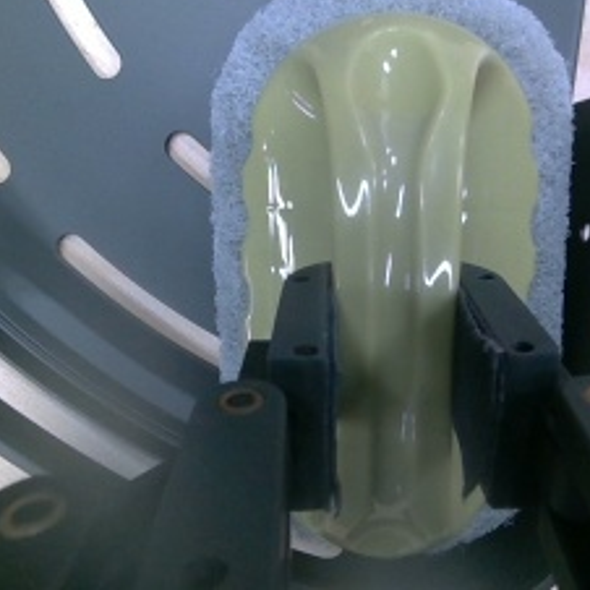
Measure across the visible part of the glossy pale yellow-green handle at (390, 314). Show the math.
Actual size ≈ 8.7 cm
Edges: (390, 16), (390, 554)
Apparent size = 554 - 16 = 538 px
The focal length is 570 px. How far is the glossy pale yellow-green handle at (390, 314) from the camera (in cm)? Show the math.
Distance from the camera = focal length * actual size / apparent size = 570 * 8.7 / 538 = 9.2 cm
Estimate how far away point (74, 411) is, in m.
0.16
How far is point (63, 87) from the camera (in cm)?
14.4
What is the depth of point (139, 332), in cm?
15.6
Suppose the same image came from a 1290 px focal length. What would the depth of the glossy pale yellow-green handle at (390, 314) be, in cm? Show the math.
Distance from the camera = focal length * actual size / apparent size = 1290 * 8.7 / 538 = 20.9 cm
